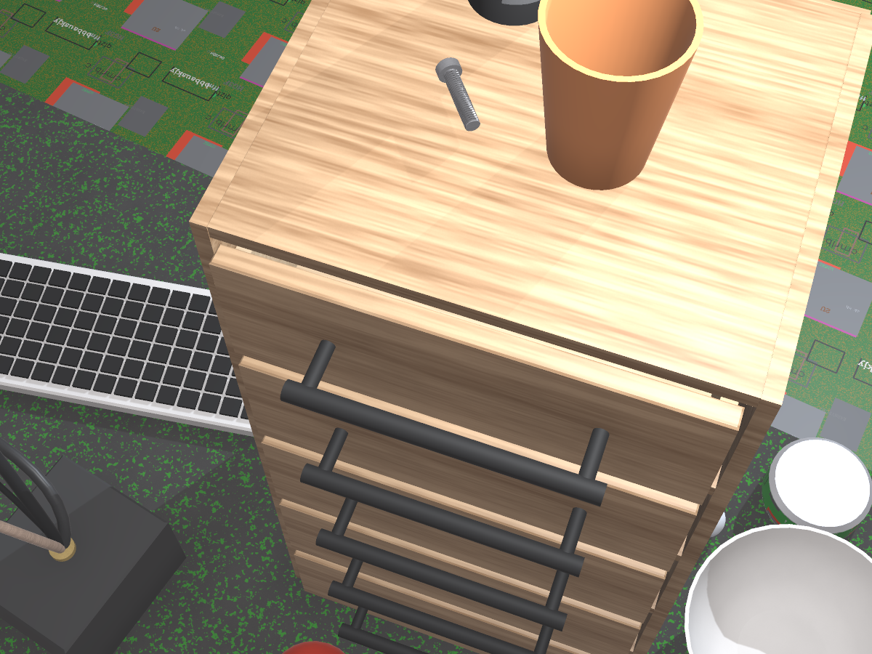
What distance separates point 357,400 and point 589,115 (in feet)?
0.684

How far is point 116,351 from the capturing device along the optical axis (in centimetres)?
110.8

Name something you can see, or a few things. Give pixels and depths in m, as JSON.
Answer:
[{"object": "can", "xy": [817, 487], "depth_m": 1.025}, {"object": "bolt", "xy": [458, 91], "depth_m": 0.606}]

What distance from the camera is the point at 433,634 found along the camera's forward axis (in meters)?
0.982

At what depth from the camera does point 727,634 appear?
994 mm

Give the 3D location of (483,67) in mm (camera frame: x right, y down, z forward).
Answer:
(24, -130, 627)

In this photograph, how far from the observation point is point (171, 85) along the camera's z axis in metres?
2.249

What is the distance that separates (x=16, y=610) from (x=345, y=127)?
0.514 meters

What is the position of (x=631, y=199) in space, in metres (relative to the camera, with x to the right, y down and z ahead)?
(0.092, -0.060, 0.587)

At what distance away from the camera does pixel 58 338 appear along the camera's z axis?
1115mm

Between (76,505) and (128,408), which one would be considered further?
(128,408)

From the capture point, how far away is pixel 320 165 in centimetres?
59.7

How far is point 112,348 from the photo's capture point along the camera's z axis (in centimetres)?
110.9

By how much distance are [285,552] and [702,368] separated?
572mm

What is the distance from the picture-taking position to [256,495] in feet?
3.474

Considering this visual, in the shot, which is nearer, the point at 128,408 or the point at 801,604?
the point at 801,604

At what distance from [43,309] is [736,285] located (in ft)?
2.455

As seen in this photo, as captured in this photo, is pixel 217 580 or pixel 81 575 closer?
pixel 81 575
